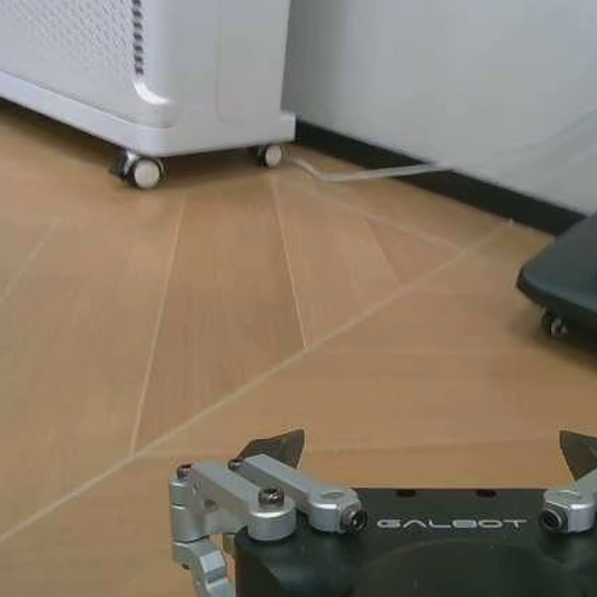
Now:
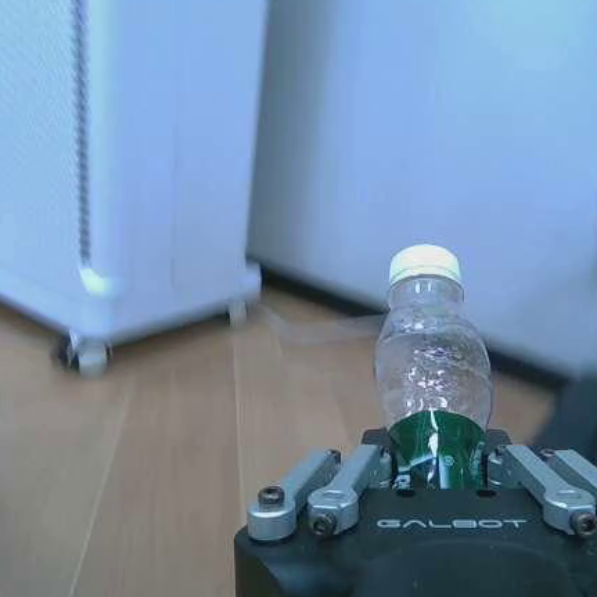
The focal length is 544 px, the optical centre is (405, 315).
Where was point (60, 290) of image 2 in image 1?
[115, 108]
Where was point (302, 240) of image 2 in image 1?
[332, 92]
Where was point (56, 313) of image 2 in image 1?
[111, 134]
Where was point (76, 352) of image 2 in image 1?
[132, 165]
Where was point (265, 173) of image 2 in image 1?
[295, 23]
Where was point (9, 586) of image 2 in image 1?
[111, 314]
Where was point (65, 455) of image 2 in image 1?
[136, 242]
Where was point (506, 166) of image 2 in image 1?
[537, 3]
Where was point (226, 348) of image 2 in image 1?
[265, 183]
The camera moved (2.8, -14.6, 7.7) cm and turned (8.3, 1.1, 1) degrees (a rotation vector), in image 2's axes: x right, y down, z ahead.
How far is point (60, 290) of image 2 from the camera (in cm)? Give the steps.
Match in image 1: (115, 108)
Lens distortion: small
With the camera's turn undone = (115, 108) rotated by (-8.3, -1.1, -1) degrees = (111, 197)
Disparity in y = 197 - 290 = -93 px
Pixels from centre = 197 - 315 = -118 px
Depth = (focal length · move down - pixels from centre · move ahead) / disparity = (544 · (-14.6) - (-118) · 7.7) / (-93) = (-7942.4 - (-908.6)) / (-93) = -7033.8 / (-93) = 75.6 cm
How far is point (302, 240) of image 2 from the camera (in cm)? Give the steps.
Match in image 1: (332, 92)
Lens distortion: small
With the camera's turn undone = (332, 92) rotated by (-8.3, -1.1, -1) degrees = (322, 180)
Disparity in y = 180 - 240 = -60 px
Pixels from centre = 180 - 315 = -135 px
Depth = (focal length · move down - pixels from centre · move ahead) / disparity = (544 · (-14.6) - (-135) · 7.7) / (-60) = (-7942.4 - (-1039.5)) / (-60) = -6902.9 / (-60) = 115.0 cm
